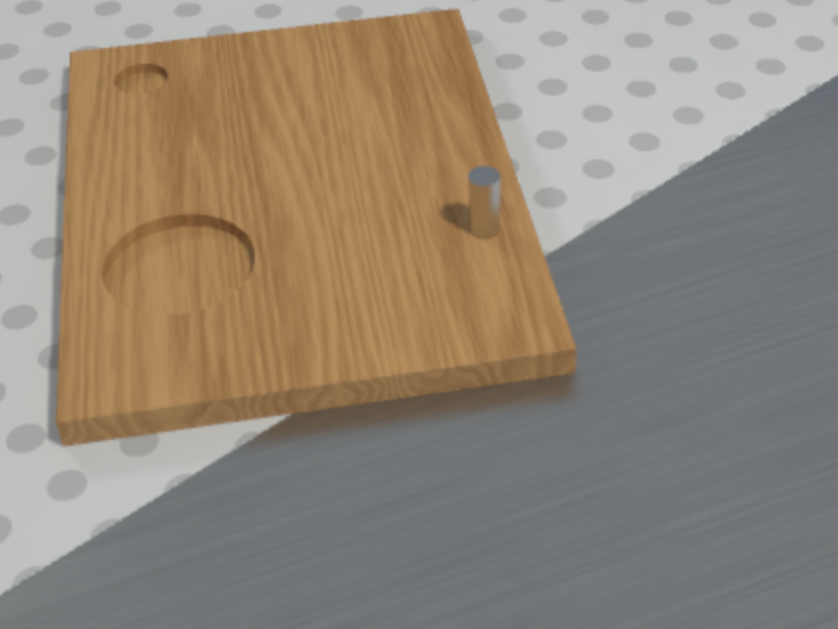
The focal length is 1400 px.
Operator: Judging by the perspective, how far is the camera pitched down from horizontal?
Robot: 44 deg
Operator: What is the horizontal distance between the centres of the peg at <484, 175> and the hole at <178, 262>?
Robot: 85 mm
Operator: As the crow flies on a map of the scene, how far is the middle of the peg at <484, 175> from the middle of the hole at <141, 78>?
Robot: 133 mm
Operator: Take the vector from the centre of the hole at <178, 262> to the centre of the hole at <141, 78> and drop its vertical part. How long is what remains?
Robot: 93 mm
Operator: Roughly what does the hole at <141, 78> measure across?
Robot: 17 mm
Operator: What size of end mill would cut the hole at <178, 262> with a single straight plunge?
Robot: 42 mm
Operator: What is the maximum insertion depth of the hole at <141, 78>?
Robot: 3 mm
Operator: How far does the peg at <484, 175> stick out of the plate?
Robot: 19 mm
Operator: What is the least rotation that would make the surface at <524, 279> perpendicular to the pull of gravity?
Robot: 0 deg
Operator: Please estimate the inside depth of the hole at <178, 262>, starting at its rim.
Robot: 5 mm
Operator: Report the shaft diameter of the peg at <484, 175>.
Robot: 9 mm
